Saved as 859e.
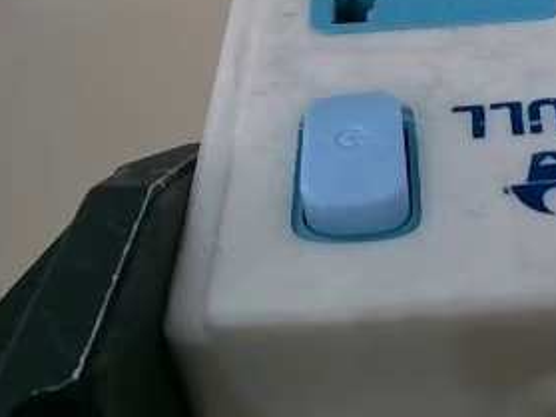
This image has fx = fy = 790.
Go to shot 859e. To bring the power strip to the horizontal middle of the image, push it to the left.
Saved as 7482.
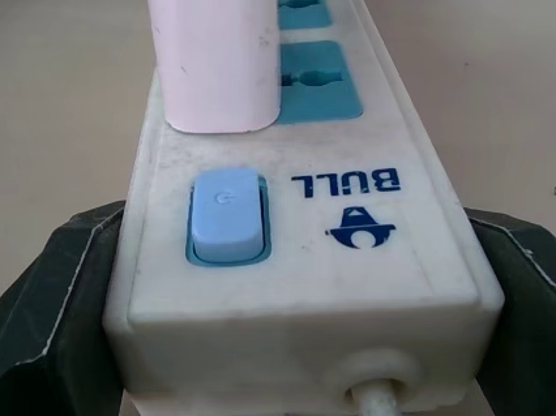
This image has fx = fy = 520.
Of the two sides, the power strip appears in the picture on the right.
